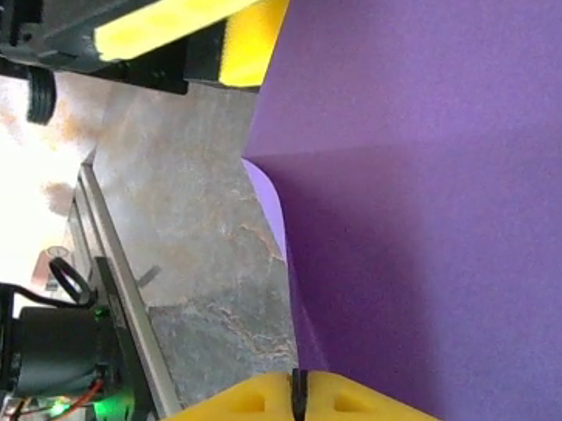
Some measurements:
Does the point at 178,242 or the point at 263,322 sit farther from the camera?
The farther one is the point at 178,242.
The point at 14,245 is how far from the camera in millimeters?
The depth is 725 mm.
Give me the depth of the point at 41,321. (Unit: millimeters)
Depth: 425 mm.
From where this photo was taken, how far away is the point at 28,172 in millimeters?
Estimated at 695 mm.
